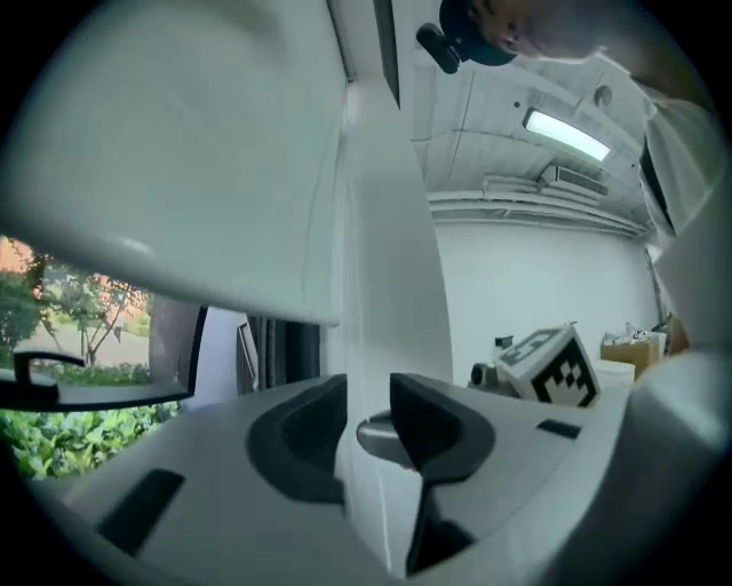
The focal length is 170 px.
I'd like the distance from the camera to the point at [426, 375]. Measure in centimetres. 25.2 cm
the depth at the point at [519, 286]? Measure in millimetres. 1620 mm
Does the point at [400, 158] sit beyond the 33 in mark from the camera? No
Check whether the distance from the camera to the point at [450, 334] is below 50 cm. Yes
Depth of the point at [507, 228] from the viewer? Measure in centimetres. 179.0 cm
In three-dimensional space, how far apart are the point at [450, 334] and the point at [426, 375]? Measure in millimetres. 77 mm
